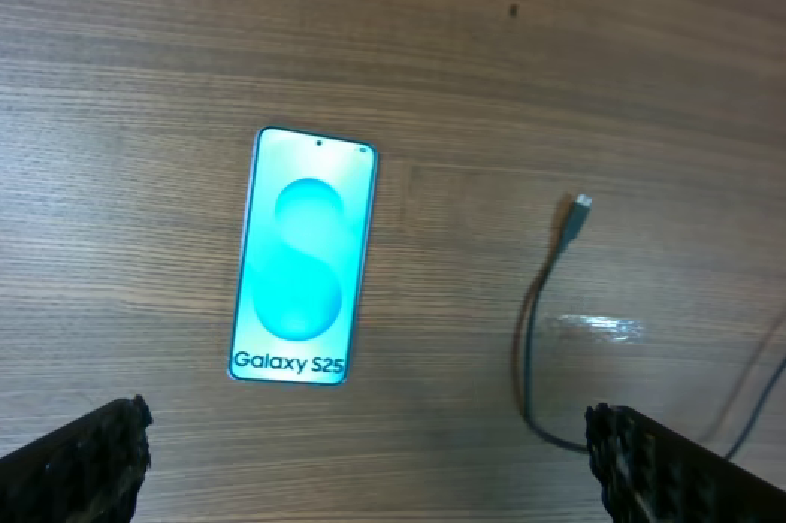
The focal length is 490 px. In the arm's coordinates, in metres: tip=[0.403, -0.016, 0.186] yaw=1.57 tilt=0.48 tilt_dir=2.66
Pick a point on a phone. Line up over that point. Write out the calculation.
Phone: at (311, 169)
Where the gripper would land: (299, 301)
Offset right in the picture ≈ 0.007 m
Offset up in the picture ≈ 0.076 m
Picture right, in the arm's axes = (cos(yaw), sin(yaw)) = (cos(1.57), sin(1.57)) = (0.001, 1.000)
Picture up, in the arm's axes = (-sin(yaw), cos(yaw)) = (-1.000, 0.001)
Move = offset right · picture right + offset up · picture up = 0.007 · (0.001, 1.000) + 0.076 · (-1.000, 0.001) = (-0.076, 0.007) m
Goal = tip + move = (0.403, -0.016) + (-0.076, 0.007) = (0.327, -0.009) m
Length of the move = √((-0.076)² + 0.007²) = 0.076 m
Lined up before moving (within 0.02 m)? 0.076 ≥ 0.02, so no
